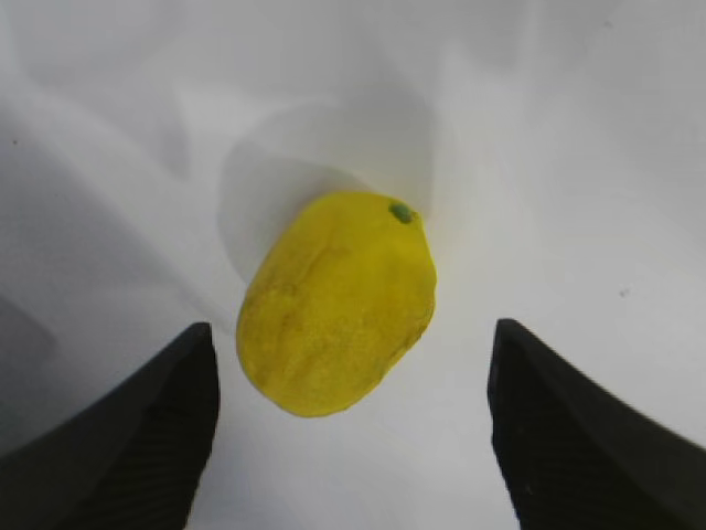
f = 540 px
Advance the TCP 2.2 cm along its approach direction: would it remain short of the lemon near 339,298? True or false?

false

